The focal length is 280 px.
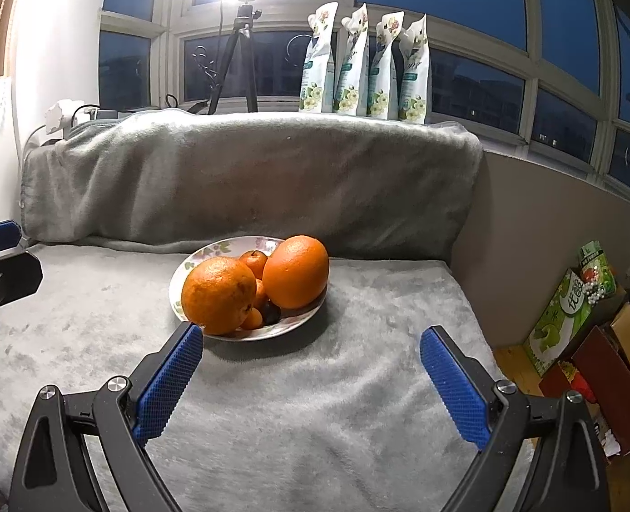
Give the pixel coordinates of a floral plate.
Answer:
[189,265]

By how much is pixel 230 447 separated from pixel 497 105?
1426 millimetres

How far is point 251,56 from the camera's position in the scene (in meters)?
0.344

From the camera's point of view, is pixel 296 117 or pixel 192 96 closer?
pixel 296 117

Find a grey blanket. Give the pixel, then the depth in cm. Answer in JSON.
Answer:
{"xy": [307, 416], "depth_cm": 19.7}

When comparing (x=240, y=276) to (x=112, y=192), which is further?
(x=112, y=192)

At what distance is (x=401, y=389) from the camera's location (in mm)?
222

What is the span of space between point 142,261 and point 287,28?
3.191 ft

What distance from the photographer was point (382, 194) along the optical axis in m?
0.353

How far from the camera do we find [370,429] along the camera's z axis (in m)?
0.186

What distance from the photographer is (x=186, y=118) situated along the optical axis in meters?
0.321

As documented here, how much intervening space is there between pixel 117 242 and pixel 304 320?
363 mm

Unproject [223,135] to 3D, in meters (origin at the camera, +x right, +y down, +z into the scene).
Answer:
(-0.114, -0.150, 0.313)

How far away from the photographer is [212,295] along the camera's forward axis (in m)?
0.210

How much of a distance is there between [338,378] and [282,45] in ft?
3.656

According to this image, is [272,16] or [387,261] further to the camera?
[272,16]

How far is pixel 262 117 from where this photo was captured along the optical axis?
1.037 feet

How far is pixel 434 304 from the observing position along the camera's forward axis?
0.318m

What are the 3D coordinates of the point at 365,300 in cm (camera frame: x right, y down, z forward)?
(6.0, 5.2, 32.4)
